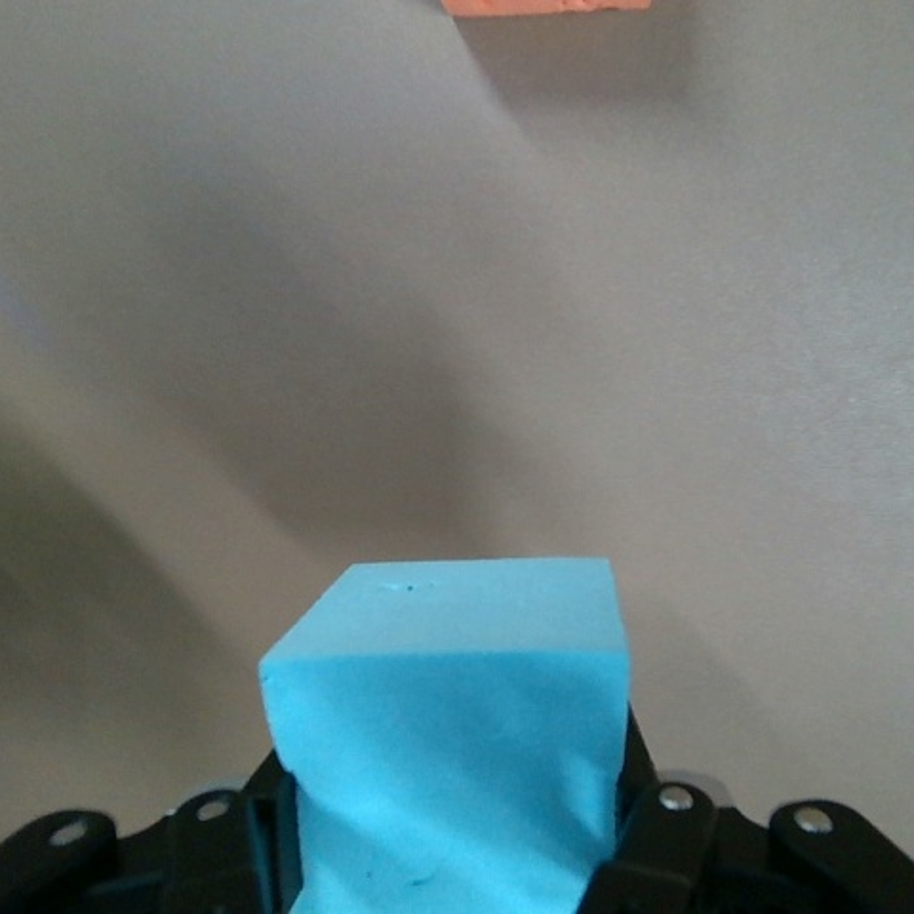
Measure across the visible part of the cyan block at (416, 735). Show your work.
Actual size ≈ 5.8 cm
Edge pixels: (273, 735), (623, 735)
Apparent size = 623 - 273 = 350 px
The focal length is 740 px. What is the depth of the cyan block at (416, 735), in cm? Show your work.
Depth = focal length × actual size / apparent size = 740 × 5.8 / 350 = 12.3 cm
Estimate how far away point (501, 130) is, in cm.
23.4
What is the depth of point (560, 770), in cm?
11.8
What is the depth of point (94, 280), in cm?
26.5
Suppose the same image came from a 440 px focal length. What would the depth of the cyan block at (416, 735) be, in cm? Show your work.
Depth = focal length × actual size / apparent size = 440 × 5.8 / 350 = 7.3 cm
